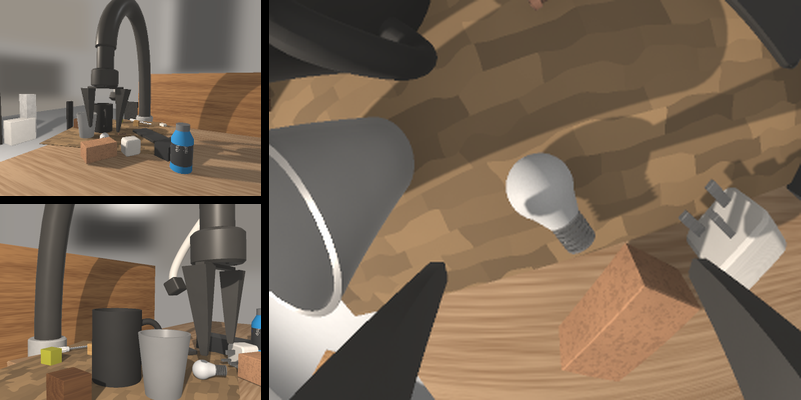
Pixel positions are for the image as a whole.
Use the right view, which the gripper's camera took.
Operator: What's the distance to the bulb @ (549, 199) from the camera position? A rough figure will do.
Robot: Close to 112 millimetres.
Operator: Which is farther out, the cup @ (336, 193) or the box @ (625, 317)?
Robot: The box, by depth.
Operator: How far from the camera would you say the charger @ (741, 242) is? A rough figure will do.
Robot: Its depth is about 107 millimetres.
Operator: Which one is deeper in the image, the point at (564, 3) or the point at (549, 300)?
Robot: The point at (549, 300), I'd say.
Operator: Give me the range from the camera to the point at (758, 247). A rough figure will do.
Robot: The camera is 104 millimetres from the point at (758, 247).
